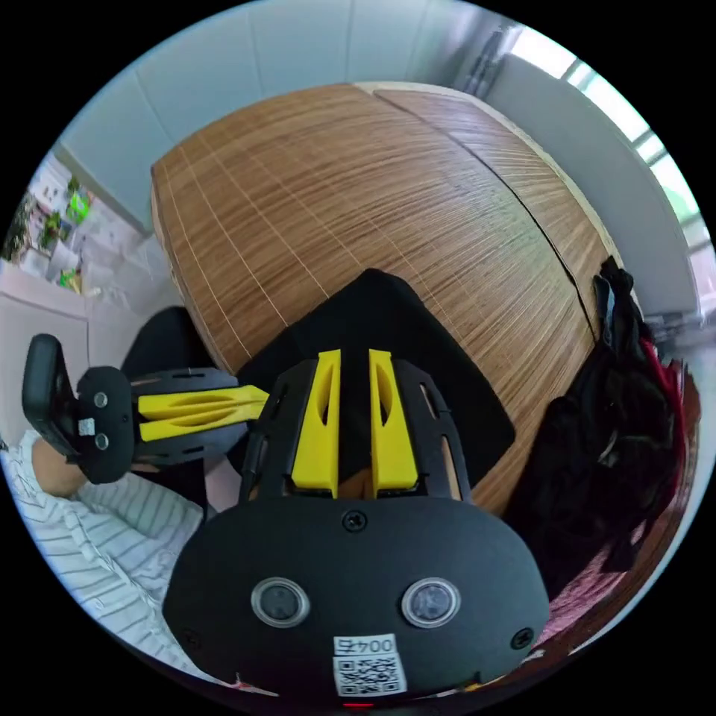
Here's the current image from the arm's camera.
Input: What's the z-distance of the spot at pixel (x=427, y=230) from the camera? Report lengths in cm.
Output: 37.6
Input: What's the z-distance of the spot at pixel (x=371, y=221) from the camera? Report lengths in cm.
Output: 36.5
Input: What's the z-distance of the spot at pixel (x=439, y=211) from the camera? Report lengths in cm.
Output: 38.4
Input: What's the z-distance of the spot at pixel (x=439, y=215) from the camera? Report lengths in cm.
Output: 38.3
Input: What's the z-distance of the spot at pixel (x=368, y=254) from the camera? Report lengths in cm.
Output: 35.8
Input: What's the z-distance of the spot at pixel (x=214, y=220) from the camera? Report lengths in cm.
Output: 33.1
